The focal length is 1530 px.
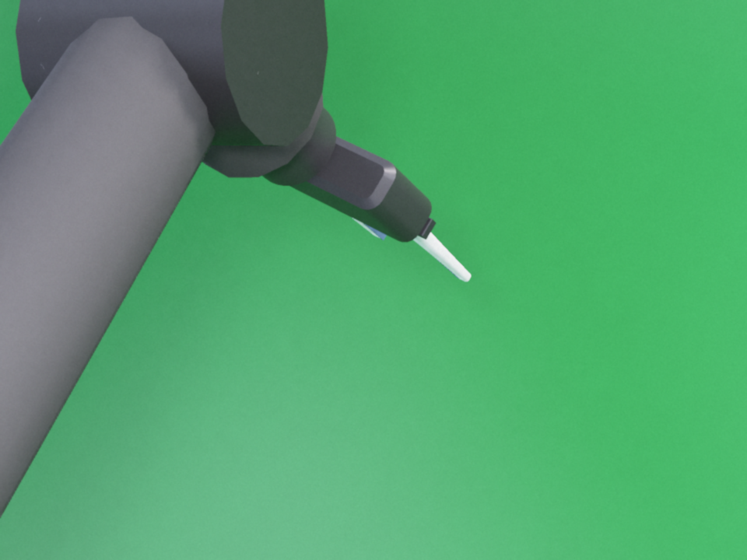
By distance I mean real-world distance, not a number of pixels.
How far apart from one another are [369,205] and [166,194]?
0.505 ft

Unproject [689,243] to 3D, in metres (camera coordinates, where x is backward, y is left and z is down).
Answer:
(-1.122, -0.232, -0.027)

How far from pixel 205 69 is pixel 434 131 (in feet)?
2.343

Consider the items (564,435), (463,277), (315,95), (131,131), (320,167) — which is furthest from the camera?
(564,435)

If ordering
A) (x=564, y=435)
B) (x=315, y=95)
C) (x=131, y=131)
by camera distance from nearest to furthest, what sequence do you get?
(x=131, y=131), (x=315, y=95), (x=564, y=435)

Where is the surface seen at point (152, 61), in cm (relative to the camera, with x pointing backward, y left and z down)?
(-57.2, 8.3, -8.2)

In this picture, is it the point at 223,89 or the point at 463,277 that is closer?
the point at 223,89

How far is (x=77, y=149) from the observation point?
0.540 meters

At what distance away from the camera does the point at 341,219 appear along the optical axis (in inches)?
49.24

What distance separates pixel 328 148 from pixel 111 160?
7.02 inches

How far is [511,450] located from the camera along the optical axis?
1.064m

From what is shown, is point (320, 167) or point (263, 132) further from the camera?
point (320, 167)

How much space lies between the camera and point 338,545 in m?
1.062

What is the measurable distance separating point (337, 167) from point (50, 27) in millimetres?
162

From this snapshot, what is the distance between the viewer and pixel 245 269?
125.1 centimetres

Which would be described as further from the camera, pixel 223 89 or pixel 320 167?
pixel 320 167

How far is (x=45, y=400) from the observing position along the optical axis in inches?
19.82

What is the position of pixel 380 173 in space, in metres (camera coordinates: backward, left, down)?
(-0.699, -0.003, -0.049)

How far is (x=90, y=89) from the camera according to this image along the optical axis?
55.9 cm

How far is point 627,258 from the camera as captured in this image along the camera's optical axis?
1.132 m

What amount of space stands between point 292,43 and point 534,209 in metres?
0.596

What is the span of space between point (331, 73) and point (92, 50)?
2.615 ft

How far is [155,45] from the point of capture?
1.891ft
